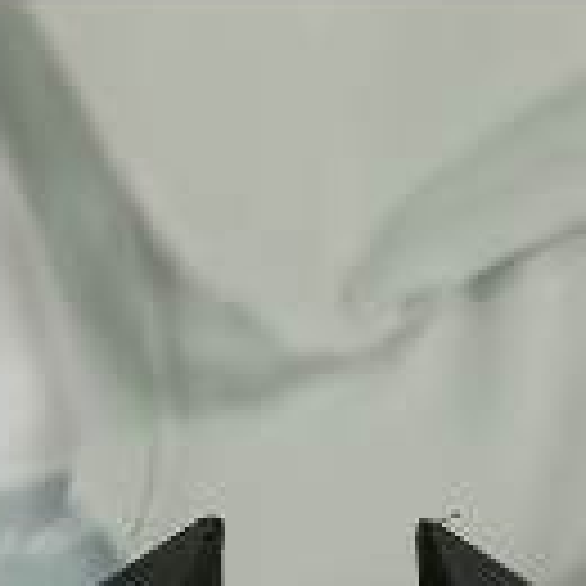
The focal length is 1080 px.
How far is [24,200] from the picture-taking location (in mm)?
263

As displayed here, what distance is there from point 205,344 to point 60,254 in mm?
46

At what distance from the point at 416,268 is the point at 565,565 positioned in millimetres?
133

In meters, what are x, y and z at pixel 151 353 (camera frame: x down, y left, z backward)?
(0.016, 0.038, -0.288)

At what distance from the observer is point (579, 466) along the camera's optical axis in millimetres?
350

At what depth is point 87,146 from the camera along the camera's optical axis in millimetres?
263

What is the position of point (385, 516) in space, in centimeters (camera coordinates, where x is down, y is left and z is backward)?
(7.0, -2.9, -33.3)

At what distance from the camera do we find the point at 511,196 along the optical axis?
0.30m

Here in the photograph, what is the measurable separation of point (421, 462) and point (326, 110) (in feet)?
0.38

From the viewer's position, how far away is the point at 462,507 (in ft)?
1.12

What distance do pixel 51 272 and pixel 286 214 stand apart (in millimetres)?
61

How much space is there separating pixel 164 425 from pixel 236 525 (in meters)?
0.04

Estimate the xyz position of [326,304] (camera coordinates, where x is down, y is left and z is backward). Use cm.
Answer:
(0.3, -0.9, -29.9)

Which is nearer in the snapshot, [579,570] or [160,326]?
[160,326]

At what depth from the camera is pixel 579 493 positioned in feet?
1.16

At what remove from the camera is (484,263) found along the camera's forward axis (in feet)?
1.01

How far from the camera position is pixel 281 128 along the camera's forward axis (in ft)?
0.90

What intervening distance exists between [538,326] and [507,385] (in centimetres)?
2.1

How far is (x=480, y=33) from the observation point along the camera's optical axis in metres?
0.28
